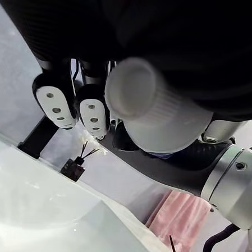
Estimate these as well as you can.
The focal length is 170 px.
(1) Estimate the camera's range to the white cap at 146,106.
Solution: Roughly 6.1 cm.
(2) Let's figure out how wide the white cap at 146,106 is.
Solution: Roughly 4.6 cm.
